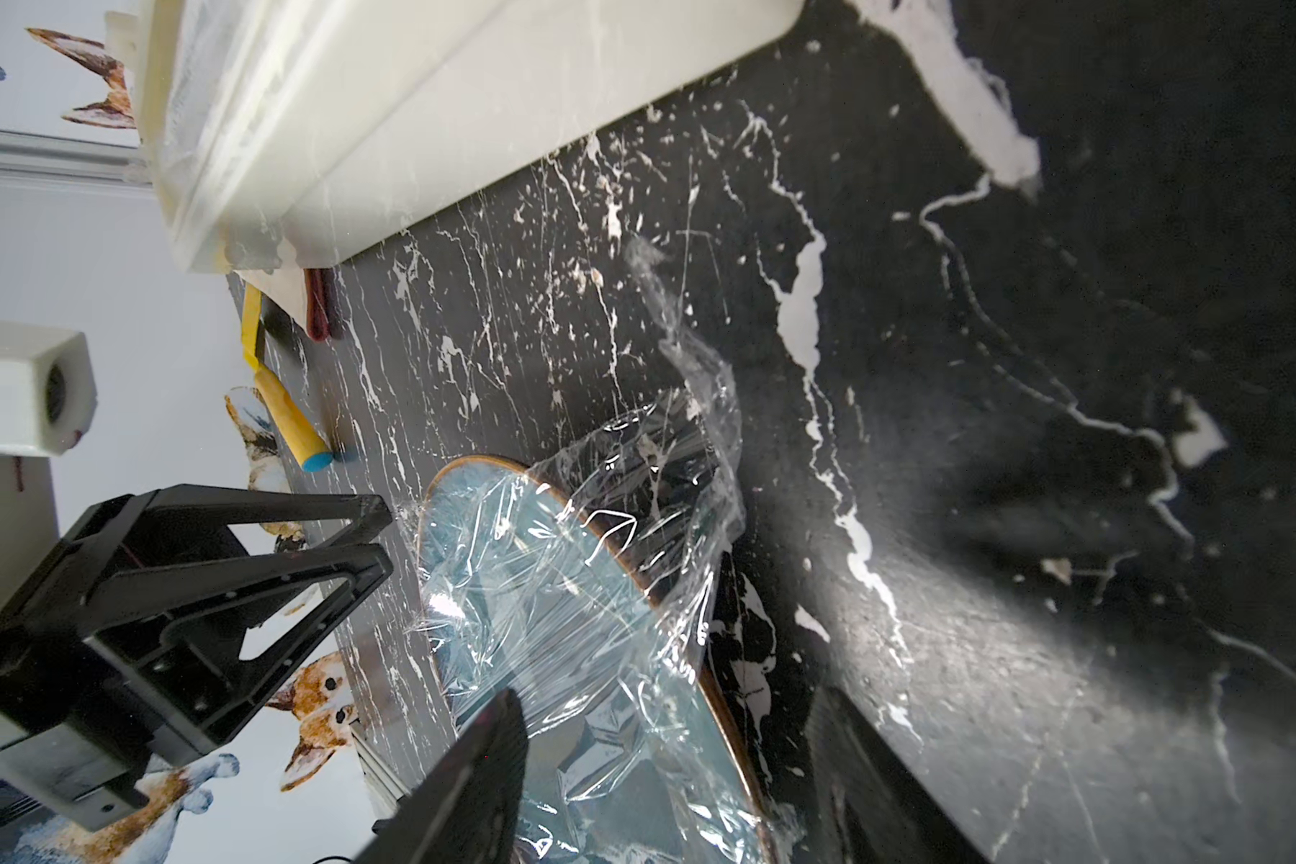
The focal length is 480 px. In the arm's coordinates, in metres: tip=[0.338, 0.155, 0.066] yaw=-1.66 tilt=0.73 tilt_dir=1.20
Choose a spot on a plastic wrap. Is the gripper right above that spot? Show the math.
Plastic wrap: at (569, 556)
Going straight down, the gripper lands at: (805, 587)
Gap right in the picture: about -0.091 m
Gap up in the picture: about -0.018 m, ignoring height (the point only appears above the landing spot because of the viewpoint)
Picture right, in the arm's axes = (cos(yaw), sin(yaw)) = (cos(-1.66), sin(-1.66)) = (-0.089, -0.996)
Picture up, in the arm's axes = (-sin(yaw), cos(yaw)) = (0.996, -0.089)
Move = gap right * picture right + gap up * picture up = -0.091 * (-0.089, -0.996) + (-0.018) * (0.996, -0.089) = (-0.010, 0.092) m
Target = tip + move = (0.338, 0.155) + (-0.010, 0.092) = (0.328, 0.247) m
Distance to move = sqrt((-0.010)^2 + 0.092^2) = 0.093 m
Lined up (within 0.02 m)? 0.093 >= 0.02, so no
